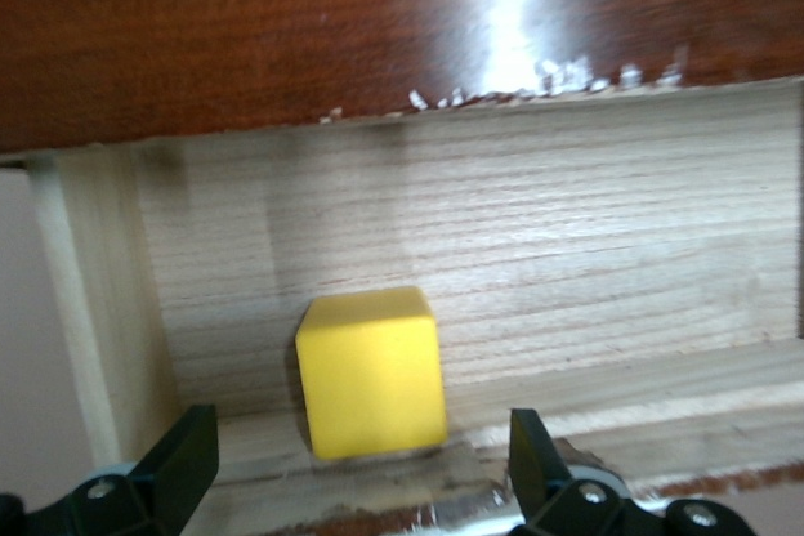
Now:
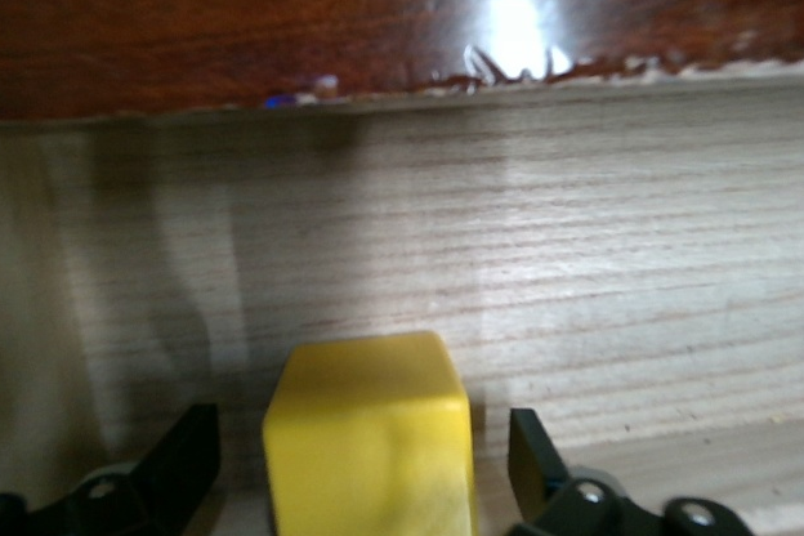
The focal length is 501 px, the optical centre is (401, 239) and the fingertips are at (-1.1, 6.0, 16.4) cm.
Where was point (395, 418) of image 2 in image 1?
[386, 330]
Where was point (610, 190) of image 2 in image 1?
[545, 177]
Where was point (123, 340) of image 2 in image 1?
[188, 297]
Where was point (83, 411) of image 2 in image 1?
[160, 350]
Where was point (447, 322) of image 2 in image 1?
[427, 279]
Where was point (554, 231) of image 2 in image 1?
[504, 209]
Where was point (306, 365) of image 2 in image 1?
[323, 307]
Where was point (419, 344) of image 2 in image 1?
[405, 294]
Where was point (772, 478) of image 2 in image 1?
[668, 386]
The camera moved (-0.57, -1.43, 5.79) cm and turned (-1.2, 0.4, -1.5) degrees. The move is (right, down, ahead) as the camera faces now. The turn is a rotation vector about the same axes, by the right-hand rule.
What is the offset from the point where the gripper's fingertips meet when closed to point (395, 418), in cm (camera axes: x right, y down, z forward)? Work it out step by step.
In image 1: (386, 330)
Lens distortion: small
Without the rotation = (386, 330) rotated by (1.2, -0.4, 1.5) degrees = (380, 319)
Parallax in y = 319 - 418 = -99 px
Pixels from centre = 319 - 239 = 80 px
Depth = (focal length · move down - pixels from centre · move ahead) / parallax = (501 · (-1.43) - 80 · 5.79) / (-99) = (-716.43 - 463.2) / (-99) = -1179.63 / (-99) = 11.9 cm
Right of the camera = (x - centre x) · depth / focal length = (395 - 401) · 11.9 / 501 = -0.1 cm
Down from the camera = (y - centre y) · depth / focal length = (418 - 239) · 11.9 / 501 = 4.3 cm
From the fingertips = (right, down, depth) - fingertips = (-0.1, 4.3, 11.9) - (-1.1, 6.0, 16.4) = (1.0, -1.7, -4.5) cm
If I closed now, would that point be between the fingertips? no
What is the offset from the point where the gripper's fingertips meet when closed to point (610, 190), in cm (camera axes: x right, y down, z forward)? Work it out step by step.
In image 1: (545, 177)
Lens distortion: small
Without the rotation = (545, 177) rotated by (1.2, -0.4, 1.5) degrees = (543, 170)
Parallax in x = 543 - 610 = -67 px
Pixels from centre = 543 - 401 = 142 px
Depth = (focal length · move right - pixels from centre · move ahead) / parallax = (501 · (-0.57) - 142 · 5.79) / (-67) = (-285.57 - 822.18) / (-67) = -1107.75 / (-67) = 16.5 cm
Right of the camera = (x - centre x) · depth / focal length = (610 - 401) · 16.5 / 501 = 6.9 cm
Down from the camera = (y - centre y) · depth / focal length = (190 - 239) · 16.5 / 501 = -1.6 cm
From the fingertips = (right, down, depth) - fingertips = (6.9, -1.6, 16.5) - (-1.1, 6.0, 16.4) = (8.0, -7.6, 0.1) cm
If I closed now, would that point be between the fingertips? no
